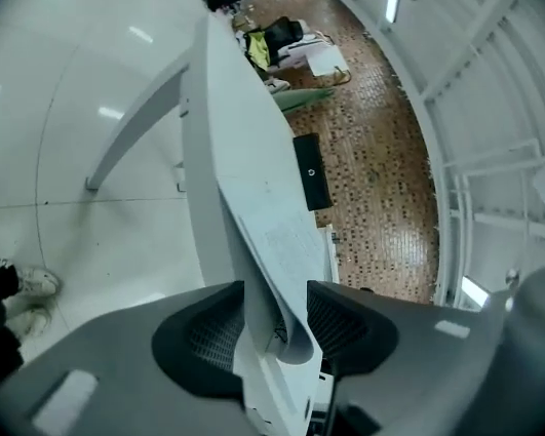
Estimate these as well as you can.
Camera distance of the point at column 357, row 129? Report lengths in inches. approximately 71.5 in
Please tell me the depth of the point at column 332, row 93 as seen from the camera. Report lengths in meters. approximately 1.566 m
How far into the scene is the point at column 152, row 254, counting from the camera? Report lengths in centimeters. approximately 77.8 cm
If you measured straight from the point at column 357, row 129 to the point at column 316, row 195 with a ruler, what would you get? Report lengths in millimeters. approximately 2072 mm
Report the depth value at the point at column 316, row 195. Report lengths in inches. approximately 18.4 in
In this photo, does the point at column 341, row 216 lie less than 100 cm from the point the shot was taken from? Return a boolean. false
